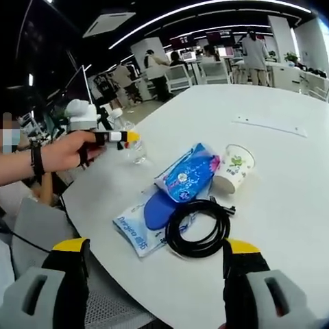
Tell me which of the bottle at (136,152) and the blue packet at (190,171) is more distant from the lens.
The bottle
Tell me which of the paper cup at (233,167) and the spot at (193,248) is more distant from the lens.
The paper cup at (233,167)
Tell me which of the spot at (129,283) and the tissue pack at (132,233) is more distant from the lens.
The tissue pack at (132,233)
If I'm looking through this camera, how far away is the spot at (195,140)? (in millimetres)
About 447 millimetres
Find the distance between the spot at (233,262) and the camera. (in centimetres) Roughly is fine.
About 7 centimetres
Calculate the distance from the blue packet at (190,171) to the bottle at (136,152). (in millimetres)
About 191 millimetres
